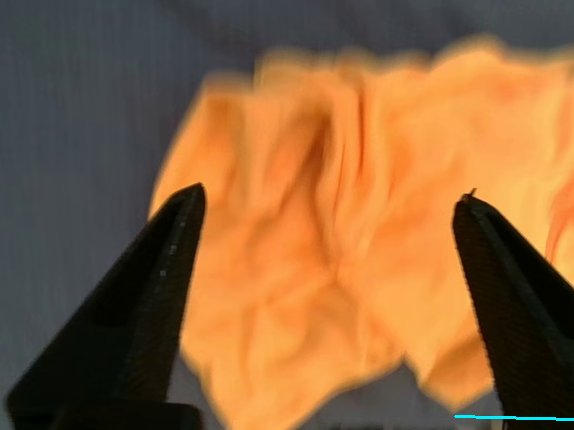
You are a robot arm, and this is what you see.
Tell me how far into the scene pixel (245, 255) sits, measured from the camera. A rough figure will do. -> Approximately 0.19 meters.
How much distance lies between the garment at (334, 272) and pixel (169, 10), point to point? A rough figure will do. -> Approximately 0.13 meters.
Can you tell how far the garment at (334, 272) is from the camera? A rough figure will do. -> Approximately 0.20 meters.
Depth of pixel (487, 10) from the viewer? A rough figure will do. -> Approximately 0.20 meters.
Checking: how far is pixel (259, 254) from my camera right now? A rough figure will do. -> Approximately 0.19 meters.
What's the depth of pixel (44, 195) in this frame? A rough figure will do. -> Approximately 0.18 meters.
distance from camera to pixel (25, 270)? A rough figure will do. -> Approximately 0.18 meters.
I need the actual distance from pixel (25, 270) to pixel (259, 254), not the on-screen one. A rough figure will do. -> Approximately 0.10 meters.
